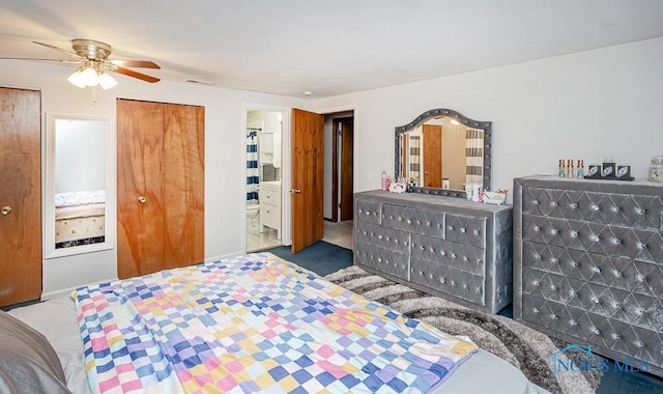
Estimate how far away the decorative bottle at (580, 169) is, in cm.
303.3
